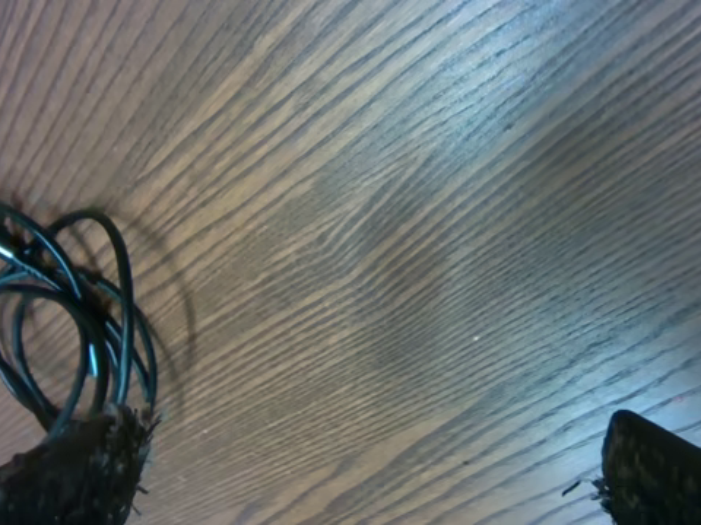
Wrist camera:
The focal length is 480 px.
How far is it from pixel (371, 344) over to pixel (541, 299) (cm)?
around 7.2 cm
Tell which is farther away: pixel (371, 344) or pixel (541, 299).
pixel (371, 344)
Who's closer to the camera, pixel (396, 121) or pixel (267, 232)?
pixel (396, 121)
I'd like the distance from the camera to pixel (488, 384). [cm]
around 18.7 cm
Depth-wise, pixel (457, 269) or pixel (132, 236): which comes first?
pixel (457, 269)
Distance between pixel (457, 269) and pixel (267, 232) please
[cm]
around 8.2 cm
